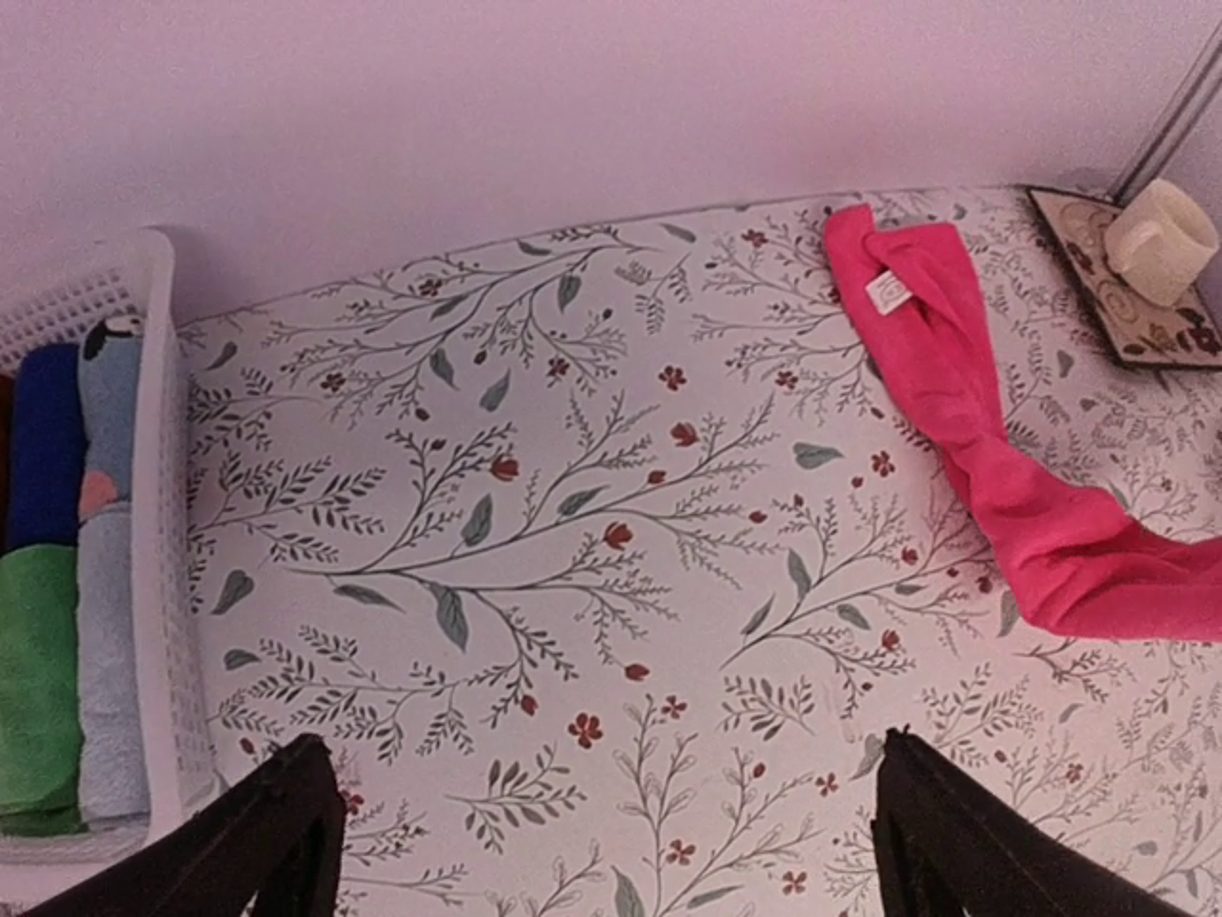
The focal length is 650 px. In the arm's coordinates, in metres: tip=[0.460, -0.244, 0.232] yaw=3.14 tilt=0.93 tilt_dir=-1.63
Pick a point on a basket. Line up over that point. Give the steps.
Basket: pixel (125, 276)
Going straight down, the gripper lands at: (576, 767)
Gap right in the picture ≈ -0.282 m
Gap up in the picture ≈ 0.241 m
Picture right, in the arm's axes = (cos(yaw), sin(yaw)) = (cos(3.14), sin(3.14)) = (-1.000, 0.002)
Picture up, in the arm's axes = (-sin(yaw), cos(yaw)) = (-0.002, -1.000)
Move = gap right × picture right + gap up × picture up = -0.282 × (-1.000, 0.002) + 0.241 × (-0.002, -1.000) = (0.282, -0.242) m
Goal = tip + move = (0.460, -0.244) + (0.282, -0.242) = (0.742, -0.486) m
Length of the move = √(0.282² + (-0.242)²) = 0.372 m
Lined up to begin with (within 0.02 m)? 0.372 ≥ 0.02, so no
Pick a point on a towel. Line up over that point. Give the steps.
Towel: pixel (1089, 572)
Going straight down, the gripper lands at: (576, 767)
Gap right in the picture ≈ 0.285 m
Gap up in the picture ≈ 0.075 m
Picture right, in the arm's axes = (cos(yaw), sin(yaw)) = (cos(3.14), sin(3.14)) = (-1.000, 0.002)
Picture up, in the arm's axes = (-sin(yaw), cos(yaw)) = (-0.002, -1.000)
Move = gap right × picture right + gap up × picture up = 0.285 × (-1.000, 0.002) + 0.075 × (-0.002, -1.000) = (-0.285, -0.074) m
Goal = tip + move = (0.460, -0.244) + (-0.285, -0.074) = (0.175, -0.318) m
Length of the move = √((-0.285)² + (-0.074)²) = 0.294 m
Lined up to begin with (within 0.02 m)? 0.294 ≥ 0.02, so no
